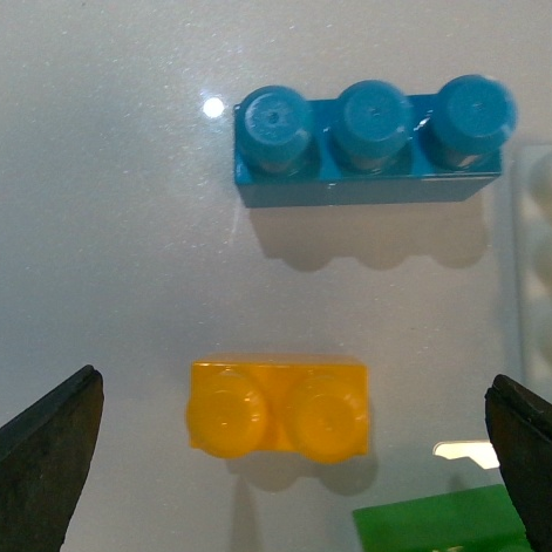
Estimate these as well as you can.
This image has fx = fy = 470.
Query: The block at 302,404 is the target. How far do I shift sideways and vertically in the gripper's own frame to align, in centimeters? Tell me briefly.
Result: Shift 0.8 cm right and 3.3 cm down.
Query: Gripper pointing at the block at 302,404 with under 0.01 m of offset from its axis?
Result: Nope
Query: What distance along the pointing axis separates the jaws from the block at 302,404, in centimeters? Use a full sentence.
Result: For the fingertips to be even with the block at 302,404, the arm must advance 2.8 cm.
